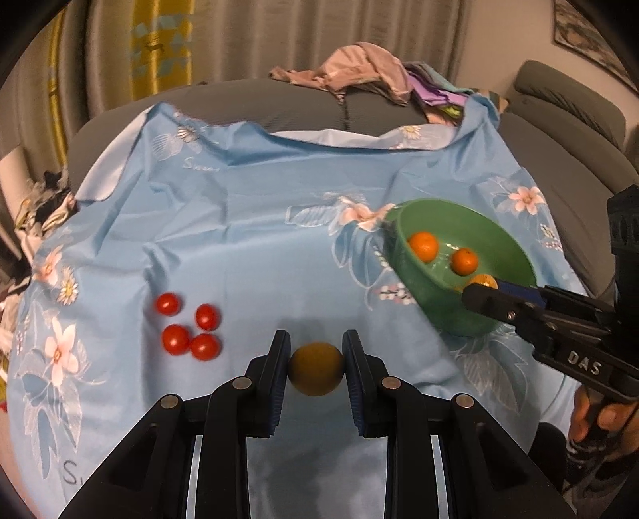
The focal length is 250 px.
Distance of the brownish round fruit at (316, 368) from camera < 5cm?
(A) Yes
(B) No
B
Depth to the point at (343, 157), please.
(A) 33.2cm
(B) 56.7cm
B
Can you tell how far the point at (206, 359) is from the camera?
(A) 29.2cm
(B) 20.6cm
(C) 58.8cm
(D) 41.5cm
B
What depth would a depth sensor at the camera report for the blue cloth at (239, 223)?
(A) 17.4cm
(B) 31.5cm
B
